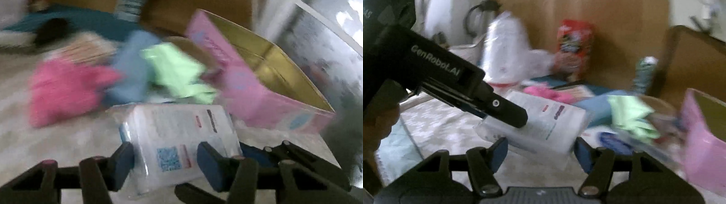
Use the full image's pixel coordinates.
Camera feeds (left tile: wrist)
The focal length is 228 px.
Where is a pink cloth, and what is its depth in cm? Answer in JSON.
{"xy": [63, 89], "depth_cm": 17.6}
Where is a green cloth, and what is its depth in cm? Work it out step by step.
Location: (179, 74)
Edges: (143, 50), (214, 99)
Span in pixels = sqrt((214 - 143)**2 + (99 - 50)**2) = 86 px
Actual span ~ 11.1 cm
Distance from the camera = focal length * actual span / span in pixels = 228 * 11.1 / 86 = 29.4 cm
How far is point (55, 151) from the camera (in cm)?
17.7
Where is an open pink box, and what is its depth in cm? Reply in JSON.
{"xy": [264, 99], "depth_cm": 28.9}
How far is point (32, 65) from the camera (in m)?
0.237
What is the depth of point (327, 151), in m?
0.440
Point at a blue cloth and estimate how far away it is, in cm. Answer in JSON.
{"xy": [130, 65], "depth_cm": 26.0}
